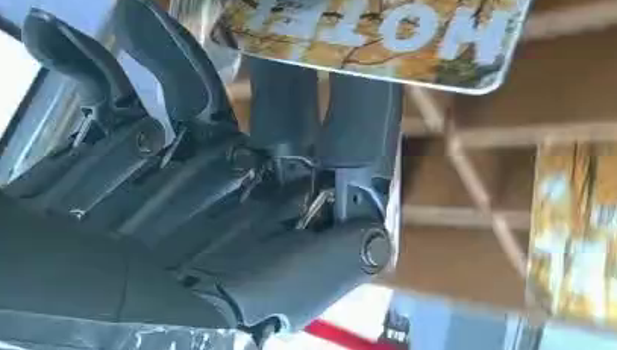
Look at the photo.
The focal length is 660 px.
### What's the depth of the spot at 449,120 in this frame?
17.7 centimeters

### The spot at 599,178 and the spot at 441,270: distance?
7.0 centimeters

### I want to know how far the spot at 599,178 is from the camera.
15.9 centimeters

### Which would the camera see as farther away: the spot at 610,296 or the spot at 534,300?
the spot at 534,300

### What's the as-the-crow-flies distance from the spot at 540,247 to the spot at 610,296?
2.2 centimeters

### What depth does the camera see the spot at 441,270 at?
21.6 centimeters

